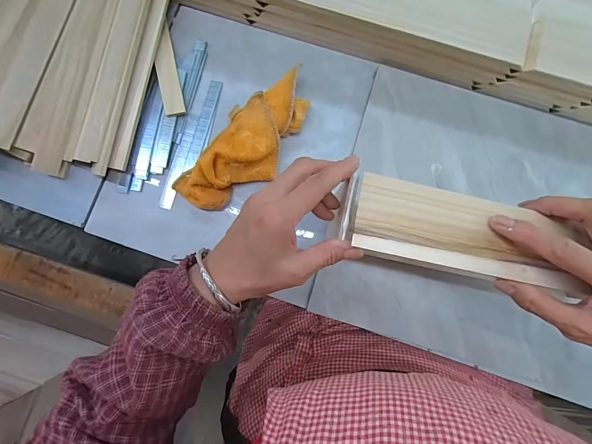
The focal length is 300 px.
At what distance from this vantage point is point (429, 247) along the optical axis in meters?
0.229

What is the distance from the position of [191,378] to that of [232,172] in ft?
0.646

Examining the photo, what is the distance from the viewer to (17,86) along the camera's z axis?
11.80 inches

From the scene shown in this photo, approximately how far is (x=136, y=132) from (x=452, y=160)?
0.362m

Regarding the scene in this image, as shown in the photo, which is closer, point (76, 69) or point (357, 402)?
point (357, 402)

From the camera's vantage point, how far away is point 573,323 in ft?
0.697

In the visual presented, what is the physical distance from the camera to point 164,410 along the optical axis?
0.683 ft

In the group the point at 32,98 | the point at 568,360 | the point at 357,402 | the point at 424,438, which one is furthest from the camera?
the point at 568,360

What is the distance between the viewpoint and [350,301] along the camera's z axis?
1.093 ft

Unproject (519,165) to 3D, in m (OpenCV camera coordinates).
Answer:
(0.265, -0.067, 0.358)

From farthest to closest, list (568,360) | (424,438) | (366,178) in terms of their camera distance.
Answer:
1. (568,360)
2. (366,178)
3. (424,438)

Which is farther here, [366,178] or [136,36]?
[136,36]

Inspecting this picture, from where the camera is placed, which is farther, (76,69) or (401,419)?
(76,69)

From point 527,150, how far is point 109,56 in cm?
48.4

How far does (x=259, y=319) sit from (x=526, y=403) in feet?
1.154

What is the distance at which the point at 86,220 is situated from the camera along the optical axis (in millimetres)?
333

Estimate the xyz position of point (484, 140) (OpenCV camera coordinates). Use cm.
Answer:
(22.2, -9.5, 35.6)

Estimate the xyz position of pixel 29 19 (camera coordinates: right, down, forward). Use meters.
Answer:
(-0.264, -0.201, 0.300)

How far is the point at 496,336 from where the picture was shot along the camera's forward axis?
0.337 metres

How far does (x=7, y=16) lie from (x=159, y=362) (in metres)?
0.362

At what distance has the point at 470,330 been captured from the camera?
0.337 m

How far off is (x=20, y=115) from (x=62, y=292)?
38.2 centimetres

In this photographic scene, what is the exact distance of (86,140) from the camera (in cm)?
32.0
